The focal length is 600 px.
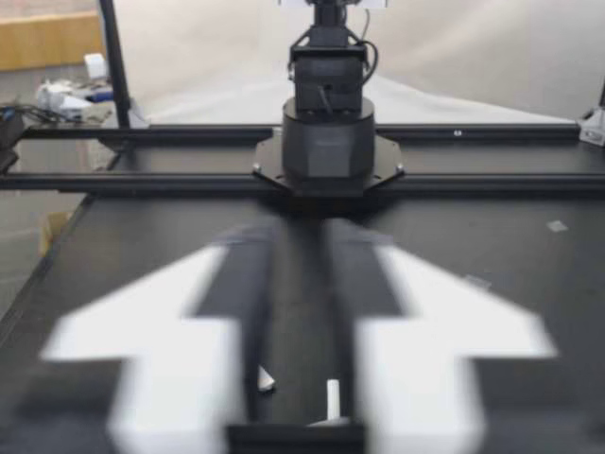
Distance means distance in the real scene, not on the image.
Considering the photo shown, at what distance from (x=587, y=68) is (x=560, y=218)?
1.187ft

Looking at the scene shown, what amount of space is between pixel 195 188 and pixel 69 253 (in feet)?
0.625

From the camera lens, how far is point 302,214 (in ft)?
2.439

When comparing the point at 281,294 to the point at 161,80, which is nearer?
the point at 281,294

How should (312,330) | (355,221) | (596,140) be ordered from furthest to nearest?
(596,140) > (355,221) > (312,330)

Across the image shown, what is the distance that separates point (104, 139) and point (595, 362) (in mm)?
752

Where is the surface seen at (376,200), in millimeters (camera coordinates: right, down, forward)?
(99, -46, 773)

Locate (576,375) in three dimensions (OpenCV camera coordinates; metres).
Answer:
(0.230, 0.116, 0.500)

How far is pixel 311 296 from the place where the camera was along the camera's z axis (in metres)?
0.599

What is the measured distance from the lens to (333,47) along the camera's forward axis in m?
0.681

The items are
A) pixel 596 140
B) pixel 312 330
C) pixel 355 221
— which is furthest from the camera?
pixel 596 140

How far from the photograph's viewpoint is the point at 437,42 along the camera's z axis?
1.079m

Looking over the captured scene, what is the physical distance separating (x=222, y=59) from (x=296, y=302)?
687 mm

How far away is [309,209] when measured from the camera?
753mm

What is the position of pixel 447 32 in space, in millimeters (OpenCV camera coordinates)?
(261, -358, 1061)

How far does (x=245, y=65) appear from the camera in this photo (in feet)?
3.743

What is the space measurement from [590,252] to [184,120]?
0.686 m

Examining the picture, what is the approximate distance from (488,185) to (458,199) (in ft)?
0.160

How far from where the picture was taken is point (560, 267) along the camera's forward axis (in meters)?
0.637

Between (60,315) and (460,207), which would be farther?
(460,207)

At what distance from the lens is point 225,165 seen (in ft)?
2.840

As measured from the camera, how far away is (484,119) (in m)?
1.017
